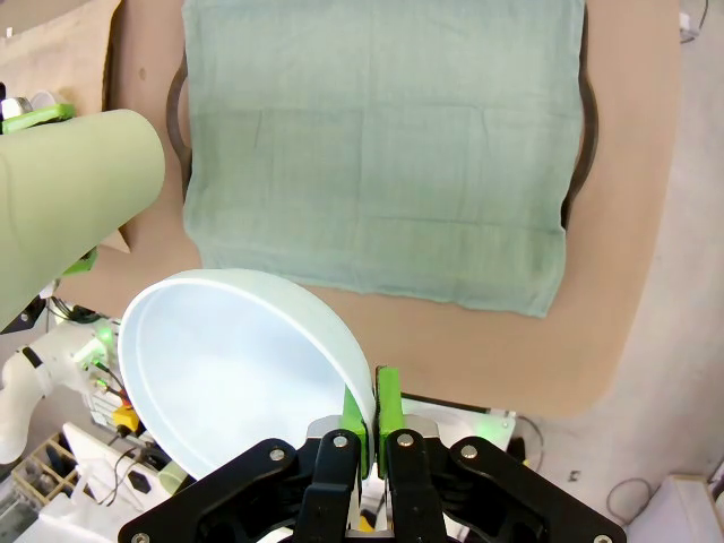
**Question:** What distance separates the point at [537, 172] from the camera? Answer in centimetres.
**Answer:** I'd say 33.7 cm.

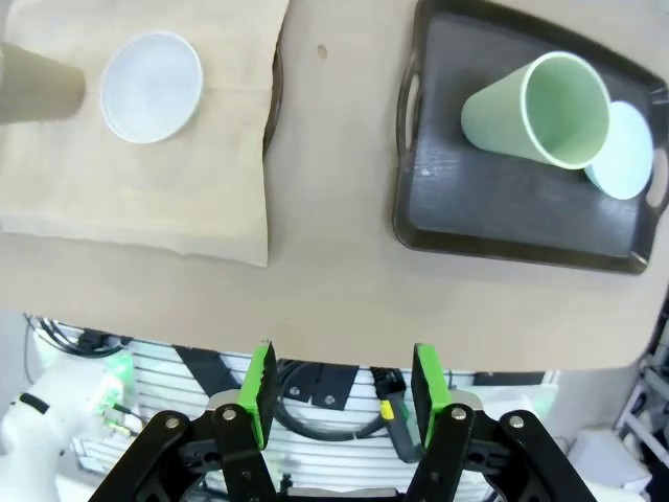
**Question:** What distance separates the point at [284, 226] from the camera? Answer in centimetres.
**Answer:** I'd say 40.8 cm.

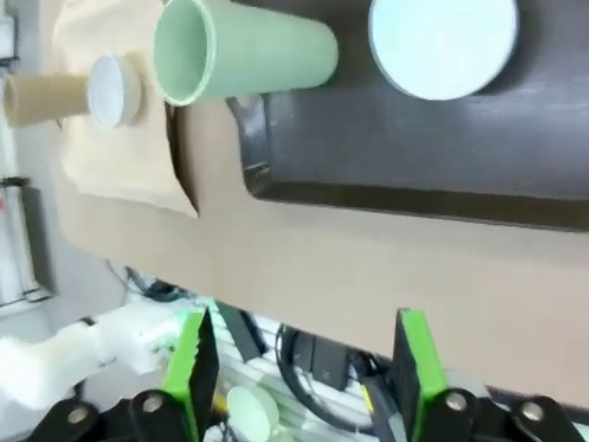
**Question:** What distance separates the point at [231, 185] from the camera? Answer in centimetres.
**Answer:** I'd say 68.9 cm.

